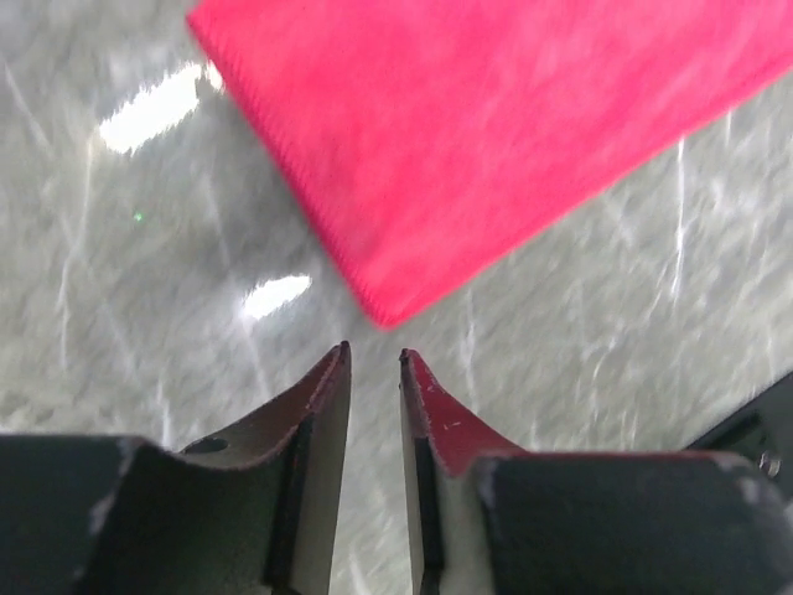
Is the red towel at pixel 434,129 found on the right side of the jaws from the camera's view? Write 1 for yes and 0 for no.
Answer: 1
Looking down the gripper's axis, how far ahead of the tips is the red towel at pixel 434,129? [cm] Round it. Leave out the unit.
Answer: 11
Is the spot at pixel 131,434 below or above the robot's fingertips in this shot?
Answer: below
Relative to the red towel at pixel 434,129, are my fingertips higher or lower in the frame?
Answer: lower
